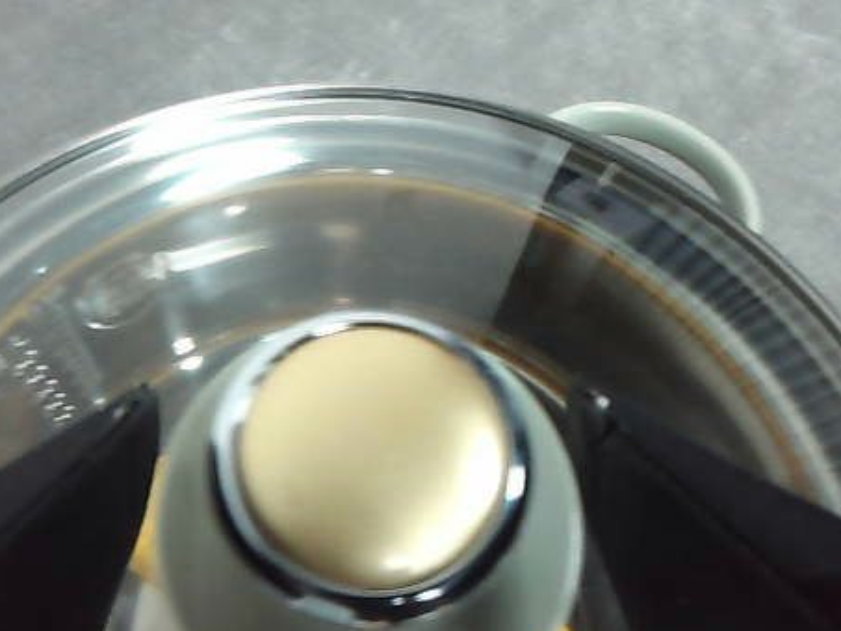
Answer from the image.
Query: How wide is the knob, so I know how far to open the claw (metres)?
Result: around 0.038 m
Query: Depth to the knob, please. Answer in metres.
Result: around 0.119 m
